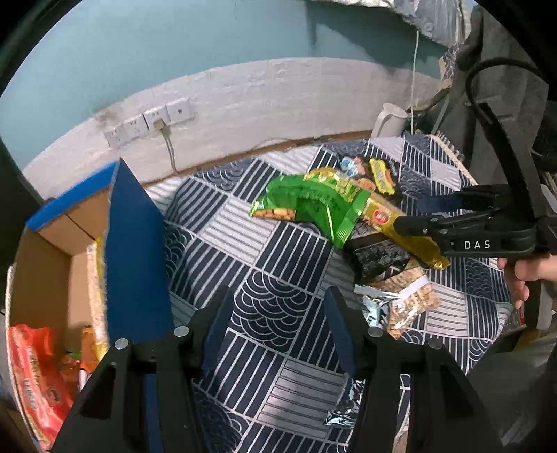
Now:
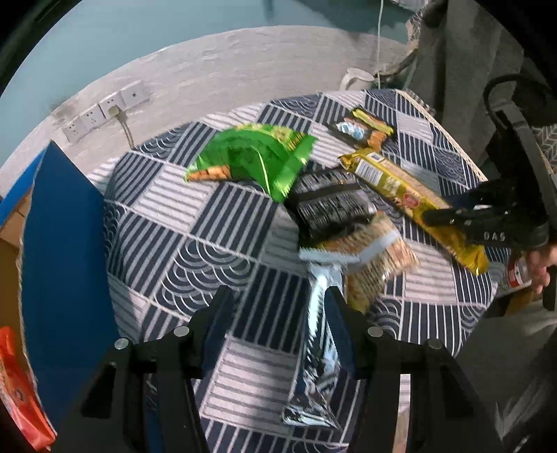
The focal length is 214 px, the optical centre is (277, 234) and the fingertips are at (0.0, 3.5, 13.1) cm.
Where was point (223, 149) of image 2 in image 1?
[292, 195]
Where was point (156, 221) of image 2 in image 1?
[223, 250]
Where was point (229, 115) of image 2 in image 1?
[288, 156]
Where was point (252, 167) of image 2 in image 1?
[318, 215]
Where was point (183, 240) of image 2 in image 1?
[250, 271]
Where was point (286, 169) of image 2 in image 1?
[346, 219]
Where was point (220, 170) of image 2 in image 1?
[285, 212]
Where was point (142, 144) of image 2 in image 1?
[205, 172]
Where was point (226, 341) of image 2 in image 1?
[283, 359]
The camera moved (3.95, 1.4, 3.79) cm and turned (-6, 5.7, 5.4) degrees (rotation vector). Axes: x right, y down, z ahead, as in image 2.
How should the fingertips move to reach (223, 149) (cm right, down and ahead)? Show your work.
Same point in image 1: (292, 195)
Lens distortion: too large to triangulate
Depth ≈ 18.0 cm
Right of the camera ≈ -4.9 cm
Down from the camera ≈ -7.8 cm
Offset = (right, down, depth) − fingertips = (-4.9, -7.8, 18.0) − (0.0, 3.5, 13.1) = (-4.9, -11.3, 4.9) cm
Between the fingers? no
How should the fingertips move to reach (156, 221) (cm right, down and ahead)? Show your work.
Same point in image 1: (223, 250)
Lens distortion: too large to triangulate
Depth ≈ 19.1 cm
Right of the camera ≈ -12.1 cm
Down from the camera ≈ -1.4 cm
Offset = (right, down, depth) − fingertips = (-12.1, -1.4, 19.1) − (0.0, 3.5, 13.1) = (-12.1, -4.9, 6.0) cm
Between the fingers? no
